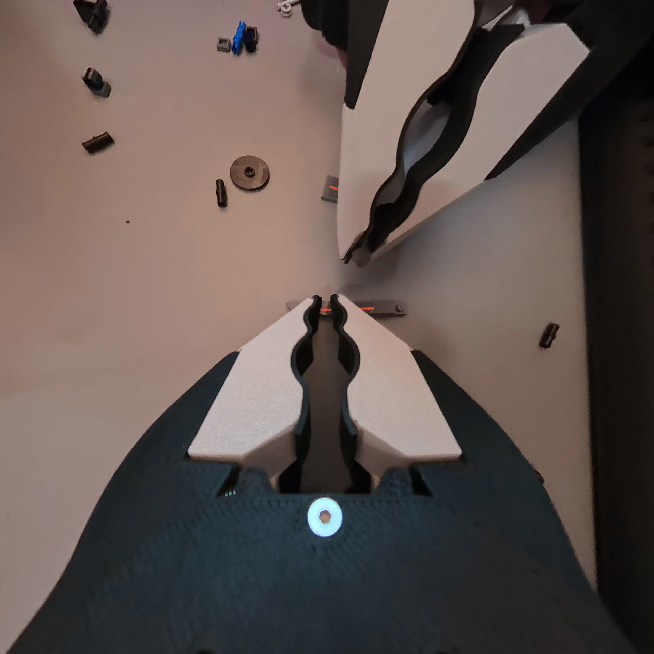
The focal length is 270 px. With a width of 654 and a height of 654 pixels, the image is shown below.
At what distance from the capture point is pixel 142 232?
159mm

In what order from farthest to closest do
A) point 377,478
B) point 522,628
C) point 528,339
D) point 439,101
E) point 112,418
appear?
point 528,339
point 112,418
point 439,101
point 377,478
point 522,628

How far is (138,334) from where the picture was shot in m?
0.148

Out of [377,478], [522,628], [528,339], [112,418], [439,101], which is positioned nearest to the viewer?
[522,628]

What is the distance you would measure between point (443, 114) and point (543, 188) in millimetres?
125

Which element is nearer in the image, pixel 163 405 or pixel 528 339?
pixel 163 405

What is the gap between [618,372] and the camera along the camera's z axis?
159mm

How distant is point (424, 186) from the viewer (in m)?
0.110

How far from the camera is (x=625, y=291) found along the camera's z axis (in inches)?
6.48

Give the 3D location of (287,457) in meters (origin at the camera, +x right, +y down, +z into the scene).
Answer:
(-0.010, 0.034, 0.072)

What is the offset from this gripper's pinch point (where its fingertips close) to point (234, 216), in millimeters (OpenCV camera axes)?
(-56, -52, 15)

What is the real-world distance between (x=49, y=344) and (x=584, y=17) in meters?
0.247

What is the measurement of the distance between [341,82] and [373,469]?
241 mm

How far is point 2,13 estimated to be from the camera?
176 mm

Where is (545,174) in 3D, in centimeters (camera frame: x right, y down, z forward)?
(15.5, -10.8, 19.5)

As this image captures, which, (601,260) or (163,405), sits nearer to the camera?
(163,405)

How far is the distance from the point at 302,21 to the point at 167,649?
0.311 meters

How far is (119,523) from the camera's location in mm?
52

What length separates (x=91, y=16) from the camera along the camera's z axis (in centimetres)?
17.6

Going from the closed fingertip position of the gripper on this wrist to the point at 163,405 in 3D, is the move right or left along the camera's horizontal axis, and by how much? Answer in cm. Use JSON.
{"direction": "left", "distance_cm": 8.5}

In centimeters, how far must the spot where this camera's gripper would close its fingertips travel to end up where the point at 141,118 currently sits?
16.5

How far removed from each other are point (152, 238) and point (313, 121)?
0.424ft

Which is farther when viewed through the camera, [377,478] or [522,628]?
[377,478]

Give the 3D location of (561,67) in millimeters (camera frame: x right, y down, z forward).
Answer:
(74, -81, 86)

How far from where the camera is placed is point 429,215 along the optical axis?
11.9cm

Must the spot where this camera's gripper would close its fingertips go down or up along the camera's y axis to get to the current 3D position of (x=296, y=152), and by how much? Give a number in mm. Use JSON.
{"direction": "up", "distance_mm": 98}

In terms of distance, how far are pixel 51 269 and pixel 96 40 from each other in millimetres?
158
